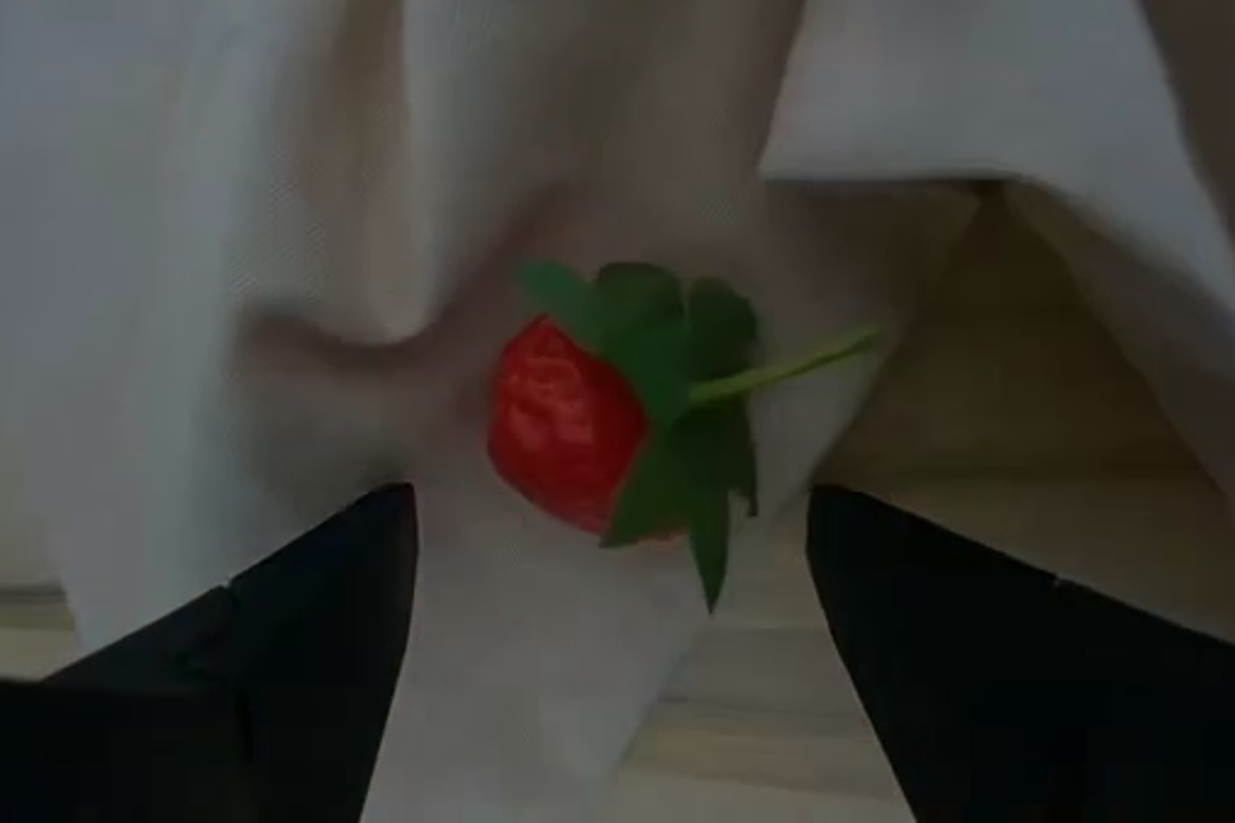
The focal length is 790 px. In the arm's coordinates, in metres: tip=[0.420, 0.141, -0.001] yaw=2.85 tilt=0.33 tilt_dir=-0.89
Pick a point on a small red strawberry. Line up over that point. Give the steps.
Small red strawberry: at (619, 432)
Spot straight below the gripper: (618, 528)
Error right in the image ≈ 0.005 m
Error up in the image ≈ 0.019 m
Image right, in the arm's axes = (cos(yaw), sin(yaw)) = (cos(2.85), sin(2.85)) = (-0.958, 0.287)
Image up, in the arm's axes = (-sin(yaw), cos(yaw)) = (-0.287, -0.958)
Move = error right · image right + error up · image up = 0.005 · (-0.958, 0.287) + 0.019 · (-0.287, -0.958) = (-0.010, -0.017) m
Target = tip + move = (0.420, 0.141) + (-0.010, -0.017) = (0.410, 0.124) m
Length of the move = √((-0.010)² + (-0.017)²) = 0.01972 m
Lined up already (within 0.02 m)? 0.01972 < 0.02, so yes
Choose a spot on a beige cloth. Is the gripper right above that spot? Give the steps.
Beige cloth: at (218, 161)
Spot straight below the gripper: (618, 528)
Error right in the image ≈ -0.039 m
Error up in the image ≈ 0.048 m
Image right, in the arm's axes = (cos(yaw), sin(yaw)) = (cos(2.85), sin(2.85)) = (-0.958, 0.287)
Image up, in the arm's axes = (-sin(yaw), cos(yaw)) = (-0.287, -0.958)
Move = error right · image right + error up · image up = -0.039 · (-0.958, 0.287) + 0.048 · (-0.287, -0.958) = (0.024, -0.057) m
Target = tip + move = (0.420, 0.141) + (0.024, -0.057) = (0.444, 0.084) m
Length of the move = √(0.024² + (-0.057)²) = 0.062 m
Lined up (within 0.02 m)? 0.062 ≥ 0.02, so no
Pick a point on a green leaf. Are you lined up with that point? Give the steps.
Green leaf: at (559, 290)
Spot straight below the gripper: (618, 528)
Error right in the image ≈ -0.004 m
Error up in the image ≈ 0.033 m
Image right, in the arm's axes = (cos(yaw), sin(yaw)) = (cos(2.85), sin(2.85)) = (-0.958, 0.287)
Image up, in the arm's axes = (-sin(yaw), cos(yaw)) = (-0.287, -0.958)
Move = error right · image right + error up · image up = -0.004 · (-0.958, 0.287) + 0.033 · (-0.287, -0.958) = (-0.006, -0.033) m
Target = tip + move = (0.420, 0.141) + (-0.006, -0.033) = (0.414, 0.108) m
Length of the move = √((-0.006)² + (-0.033)²) = 0.034 m
Lined up (within 0.02 m)? 0.034 ≥ 0.02, so no
